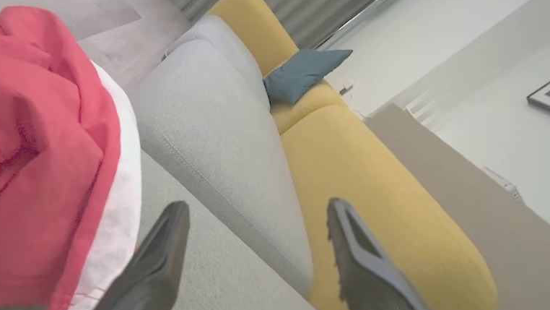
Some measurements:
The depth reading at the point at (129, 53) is 1.66 m.
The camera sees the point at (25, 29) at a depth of 0.22 m.
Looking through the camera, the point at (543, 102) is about 1.65 m away.
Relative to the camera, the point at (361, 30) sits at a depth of 3.26 m.
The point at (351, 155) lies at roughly 1.24 m from the camera.
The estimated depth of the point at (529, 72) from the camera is 1.90 m.
